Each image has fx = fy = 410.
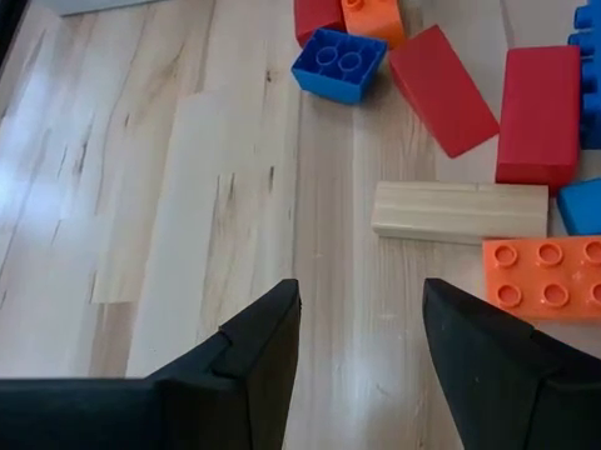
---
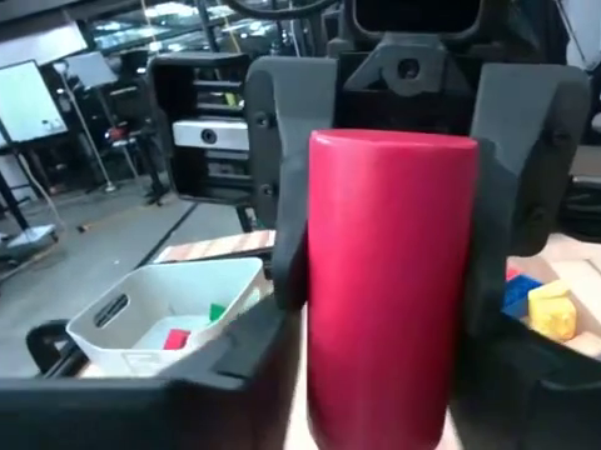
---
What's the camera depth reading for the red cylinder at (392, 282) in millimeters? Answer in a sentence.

The red cylinder at (392, 282) sits about 69 mm away.

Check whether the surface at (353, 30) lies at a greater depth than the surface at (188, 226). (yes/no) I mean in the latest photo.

no

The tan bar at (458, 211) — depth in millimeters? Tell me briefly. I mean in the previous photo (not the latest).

Somewhere near 177 mm.

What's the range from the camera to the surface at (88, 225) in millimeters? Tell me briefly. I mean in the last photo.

Estimated at 4222 mm.

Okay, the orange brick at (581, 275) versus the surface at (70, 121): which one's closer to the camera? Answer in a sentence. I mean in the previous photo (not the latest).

The orange brick at (581, 275) is the nearer one.

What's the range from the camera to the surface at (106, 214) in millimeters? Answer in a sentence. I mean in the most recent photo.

That's 4372 mm.

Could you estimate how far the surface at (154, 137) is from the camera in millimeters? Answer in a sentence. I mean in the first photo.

I'd estimate 294 mm.

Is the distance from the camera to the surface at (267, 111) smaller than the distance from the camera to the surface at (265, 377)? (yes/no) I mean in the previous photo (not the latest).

no

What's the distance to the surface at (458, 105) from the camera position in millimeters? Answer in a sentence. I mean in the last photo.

The camera is 131 mm from the surface at (458, 105).

